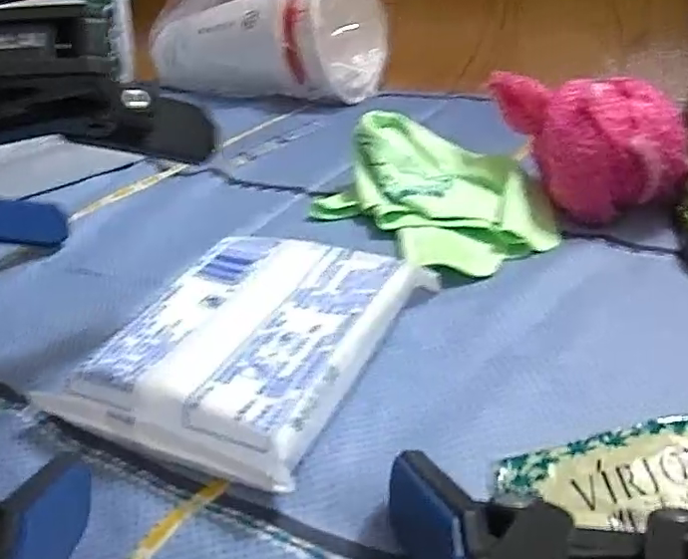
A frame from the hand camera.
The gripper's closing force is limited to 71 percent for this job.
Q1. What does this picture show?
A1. A blue and white plastic-wrapped packet lies on a blue fabric surface in front of the gripper, with a crumpled cloth, a fuzzy pink object and a white cylinder behind it.

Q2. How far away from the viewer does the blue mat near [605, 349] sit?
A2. 0.210 m

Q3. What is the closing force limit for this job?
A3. 71 percent

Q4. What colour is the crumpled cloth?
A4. Light green

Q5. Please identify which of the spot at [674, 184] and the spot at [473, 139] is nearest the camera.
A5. The spot at [674, 184]

